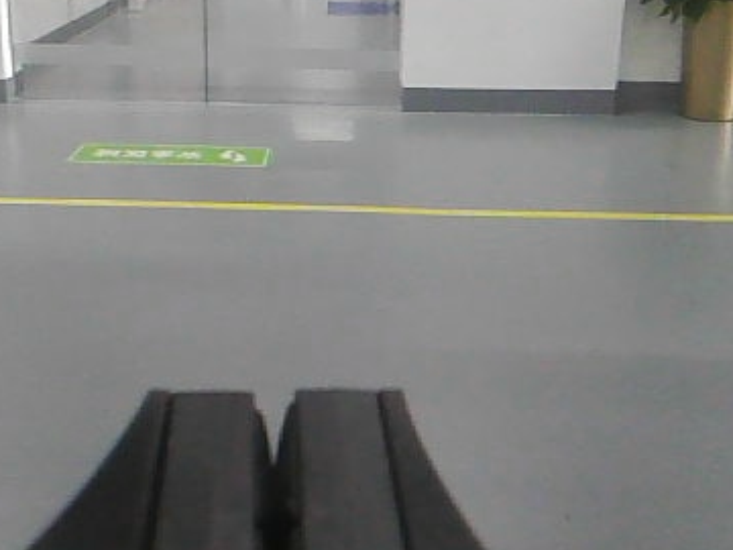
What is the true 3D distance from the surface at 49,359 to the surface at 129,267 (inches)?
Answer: About 21 inches, straight-line.
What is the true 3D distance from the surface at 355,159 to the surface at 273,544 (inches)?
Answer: About 142 inches, straight-line.
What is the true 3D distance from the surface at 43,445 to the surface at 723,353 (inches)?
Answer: About 57 inches, straight-line.
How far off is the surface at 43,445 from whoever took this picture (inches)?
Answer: Somewhere near 73 inches.
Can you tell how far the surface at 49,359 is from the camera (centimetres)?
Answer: Around 216 centimetres.
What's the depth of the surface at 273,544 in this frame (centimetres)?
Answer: About 10 centimetres from the camera.
